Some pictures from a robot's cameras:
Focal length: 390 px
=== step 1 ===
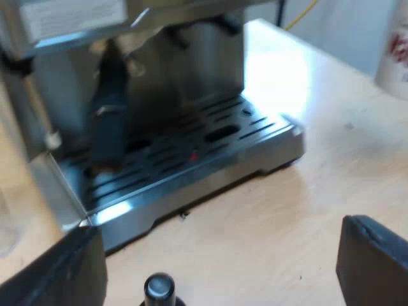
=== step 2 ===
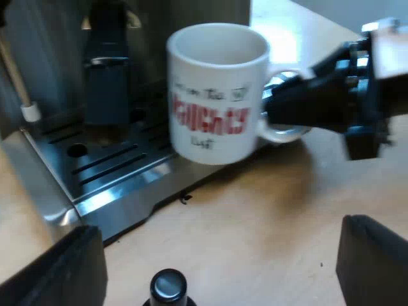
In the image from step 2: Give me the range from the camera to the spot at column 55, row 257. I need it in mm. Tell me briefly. I'd estimate 93 mm.
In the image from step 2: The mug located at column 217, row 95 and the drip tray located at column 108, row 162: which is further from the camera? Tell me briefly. That would be the drip tray.
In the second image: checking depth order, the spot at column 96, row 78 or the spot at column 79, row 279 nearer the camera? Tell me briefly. The closer one is the spot at column 79, row 279.
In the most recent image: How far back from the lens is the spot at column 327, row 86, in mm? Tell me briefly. Its depth is about 279 mm.
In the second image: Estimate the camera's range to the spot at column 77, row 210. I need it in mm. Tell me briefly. Around 311 mm.
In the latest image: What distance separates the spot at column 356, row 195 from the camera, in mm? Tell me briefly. The depth is 417 mm.
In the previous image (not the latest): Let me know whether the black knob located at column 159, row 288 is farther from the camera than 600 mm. No.
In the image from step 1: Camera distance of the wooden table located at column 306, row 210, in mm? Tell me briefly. Close to 468 mm.
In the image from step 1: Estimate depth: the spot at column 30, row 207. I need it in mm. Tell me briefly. Roughly 448 mm.
